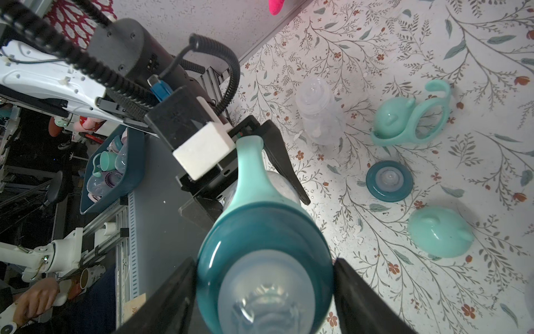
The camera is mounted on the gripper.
In the tool frame, what's the up-or-down component of the offset to the glossy teal collar at <259, 228> from the tool axis? [mm] Tell me briefly.

30 millimetres up relative to the gripper axis.

Please tell me how far I should go up or down in the gripper frame to center on the eared mint dome cap at <396, 118>. [mm] Tell me briefly.

Nudge it 13 millimetres up.

Operator question: is the eared mint dome cap at <396, 118> on the right of the gripper?

Yes.

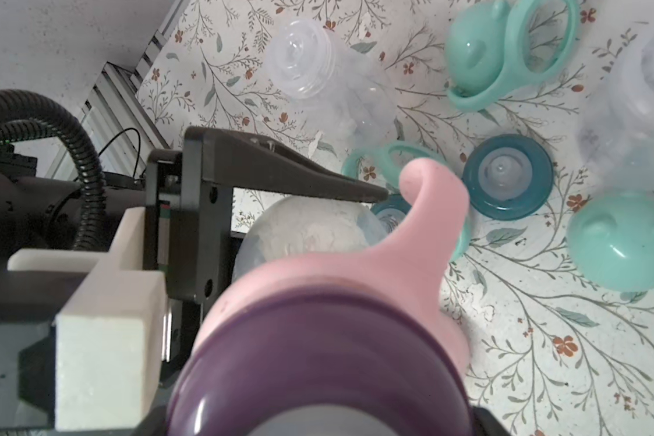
In the tool frame, what's the up-or-down component of the offset to the purple nipple collar at <311, 369> from the tool axis? [mm] Tell me briefly.

30 millimetres up relative to the gripper axis.

Operator question: is the teal nipple collar at <506, 177> on the right of the gripper?

Yes.

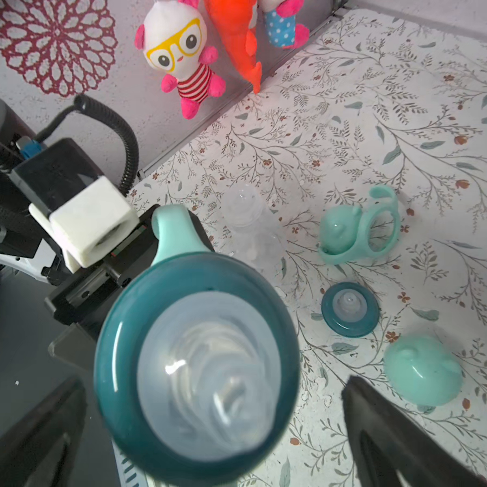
Operator question: is the mint dome cap on the right of the gripper?

Yes.

